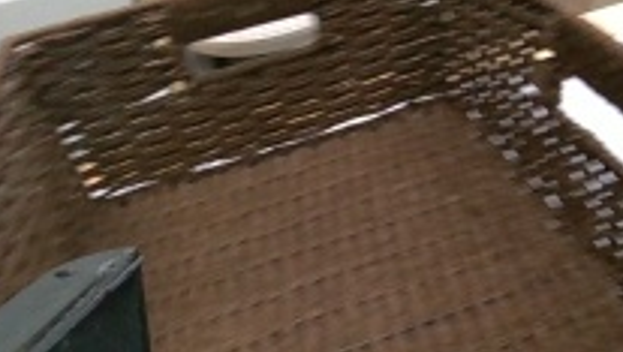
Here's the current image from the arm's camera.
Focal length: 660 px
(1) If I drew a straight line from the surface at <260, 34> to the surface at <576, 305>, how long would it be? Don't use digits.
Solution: Two hundred forty-two millimetres.
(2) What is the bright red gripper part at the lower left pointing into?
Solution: The gripper part is dark grey, not red; it points into a woven basket.
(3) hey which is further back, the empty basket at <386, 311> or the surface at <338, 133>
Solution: The surface at <338, 133>.
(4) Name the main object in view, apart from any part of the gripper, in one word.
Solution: Basket
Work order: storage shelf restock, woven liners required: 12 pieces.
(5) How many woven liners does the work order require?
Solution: 12 pieces
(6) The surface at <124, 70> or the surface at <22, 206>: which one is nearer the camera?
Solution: The surface at <22, 206>.
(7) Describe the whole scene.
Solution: The camera looks down into a brown woven basket with nothing visible lying on its floor. Light shows through gaps in the weave and through handle openings in the sides. A dark grey gripper part juts in at the lower left, and the picture is somewhat blurry.
